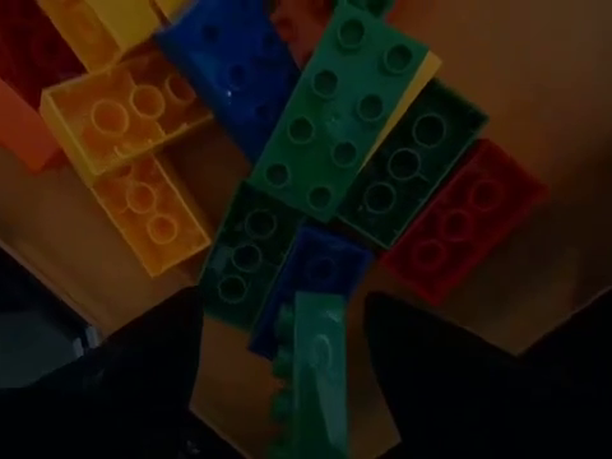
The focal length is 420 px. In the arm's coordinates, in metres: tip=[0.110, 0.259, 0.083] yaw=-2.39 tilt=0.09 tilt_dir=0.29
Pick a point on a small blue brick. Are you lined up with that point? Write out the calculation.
Small blue brick: pixel (223, 45)
Going straight down, the gripper lands at: (286, 223)
Gap right in the picture ≈ -0.023 m
Gap up in the picture ≈ 0.067 m
Picture right, in the arm's axes = (cos(yaw), sin(yaw)) = (cos(-2.39), sin(-2.39)) = (-0.731, -0.683)
Picture up, in the arm's axes = (-sin(yaw), cos(yaw)) = (0.683, -0.731)
Move = gap right · picture right + gap up · picture up = -0.023 · (-0.731, -0.683) + 0.067 · (0.683, -0.731) = (0.063, -0.033) m
Target = tip + move = (0.110, 0.259) + (0.063, -0.033) = (0.173, 0.226) m
Length of the move = √(0.063² + (-0.033)²) = 0.071 m
Lined up (within 0.02 m)? 0.071 ≥ 0.02, so no
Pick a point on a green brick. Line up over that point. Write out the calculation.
Green brick: pixel (427, 142)
Going straight down, the gripper lands at: (286, 223)
Gap right in the picture ≈ 0.054 m
Gap up in the picture ≈ 0.034 m
Picture right, in the arm's axes = (cos(yaw), sin(yaw)) = (cos(-2.39), sin(-2.39)) = (-0.731, -0.683)
Picture up, in the arm's axes = (-sin(yaw), cos(yaw)) = (0.683, -0.731)
Move = gap right · picture right + gap up · picture up = 0.054 · (-0.731, -0.683) + 0.034 · (0.683, -0.731) = (-0.016, -0.062) m
Target = tip + move = (0.110, 0.259) + (-0.016, -0.062) = (0.094, 0.197) m
Length of the move = √((-0.016)² + (-0.062)²) = 0.064 m
Lined up already (within 0.02 m)? 0.064 ≥ 0.02, so no
